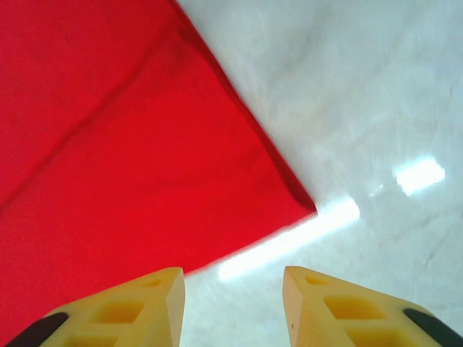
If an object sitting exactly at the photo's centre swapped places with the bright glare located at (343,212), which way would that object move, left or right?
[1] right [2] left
1
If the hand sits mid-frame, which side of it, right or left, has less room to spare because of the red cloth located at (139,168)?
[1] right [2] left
2
